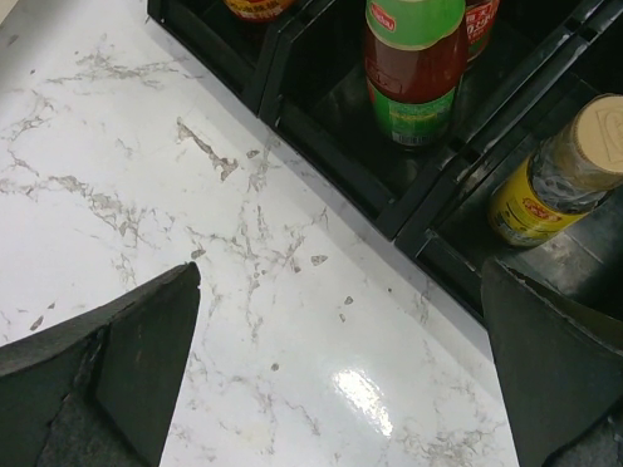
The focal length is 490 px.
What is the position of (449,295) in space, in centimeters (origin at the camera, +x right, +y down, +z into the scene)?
(8.7, 3.9, 30.8)

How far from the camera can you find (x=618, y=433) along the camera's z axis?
7.4 cm

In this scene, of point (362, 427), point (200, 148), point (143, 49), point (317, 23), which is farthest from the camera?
point (143, 49)

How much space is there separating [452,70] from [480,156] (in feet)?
0.145

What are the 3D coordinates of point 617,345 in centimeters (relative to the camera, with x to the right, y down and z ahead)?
(5.2, 1.9, 8.0)

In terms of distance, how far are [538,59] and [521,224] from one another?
85 millimetres

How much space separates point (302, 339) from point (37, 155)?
0.823ft

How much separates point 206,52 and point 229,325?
0.186 metres

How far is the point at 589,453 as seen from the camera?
0.083m

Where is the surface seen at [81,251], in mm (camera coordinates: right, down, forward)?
(-166, 13, 367)

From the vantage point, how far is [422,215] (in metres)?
0.263

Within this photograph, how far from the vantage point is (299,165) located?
34.3 cm

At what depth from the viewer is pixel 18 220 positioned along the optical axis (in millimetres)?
382

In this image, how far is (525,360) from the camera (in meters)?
0.112

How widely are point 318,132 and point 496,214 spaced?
4.59 inches

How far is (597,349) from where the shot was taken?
0.080 meters

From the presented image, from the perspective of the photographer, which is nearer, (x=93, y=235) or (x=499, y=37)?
(x=499, y=37)

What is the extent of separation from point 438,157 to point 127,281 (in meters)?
0.234

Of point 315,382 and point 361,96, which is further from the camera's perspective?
point 361,96

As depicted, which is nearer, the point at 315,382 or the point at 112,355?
the point at 112,355

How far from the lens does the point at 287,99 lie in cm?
30.3

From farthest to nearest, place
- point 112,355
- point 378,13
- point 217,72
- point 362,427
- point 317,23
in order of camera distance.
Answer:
point 217,72 > point 362,427 > point 317,23 > point 378,13 > point 112,355

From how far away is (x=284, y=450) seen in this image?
315 millimetres
